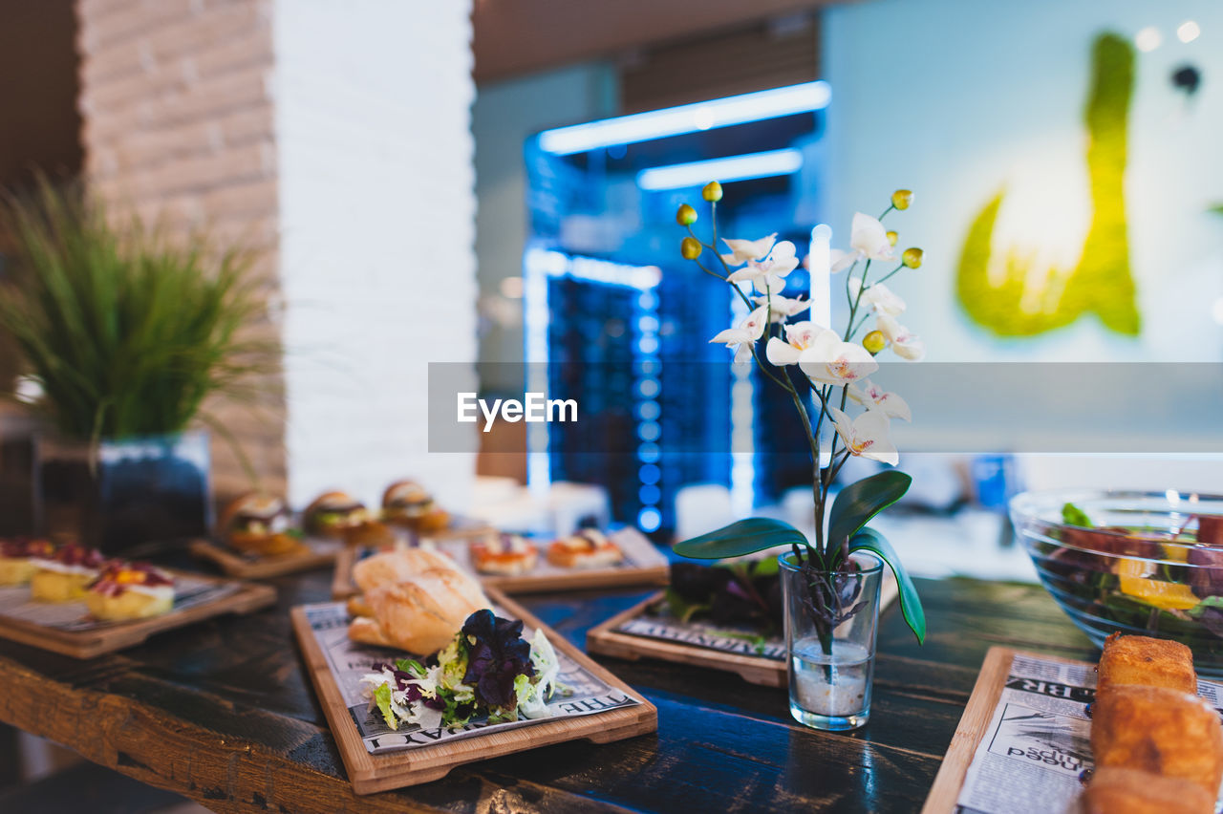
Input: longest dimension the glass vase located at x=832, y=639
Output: 111 mm
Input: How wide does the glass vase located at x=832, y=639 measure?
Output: 56 mm
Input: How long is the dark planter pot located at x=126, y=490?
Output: 188 mm
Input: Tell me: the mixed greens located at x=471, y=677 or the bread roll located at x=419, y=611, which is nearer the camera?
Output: The mixed greens
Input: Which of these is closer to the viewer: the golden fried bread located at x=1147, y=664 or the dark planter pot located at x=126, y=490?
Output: The golden fried bread
